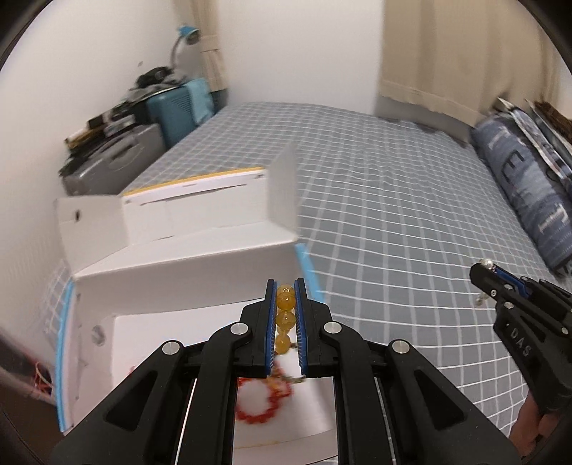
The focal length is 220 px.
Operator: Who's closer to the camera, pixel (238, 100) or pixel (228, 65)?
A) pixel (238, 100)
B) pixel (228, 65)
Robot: B
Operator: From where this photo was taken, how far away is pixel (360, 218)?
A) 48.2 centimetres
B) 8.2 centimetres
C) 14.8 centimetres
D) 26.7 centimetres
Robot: A
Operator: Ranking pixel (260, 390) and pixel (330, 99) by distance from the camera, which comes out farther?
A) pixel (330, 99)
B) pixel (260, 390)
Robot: A
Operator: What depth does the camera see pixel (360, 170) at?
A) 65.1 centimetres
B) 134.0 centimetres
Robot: A
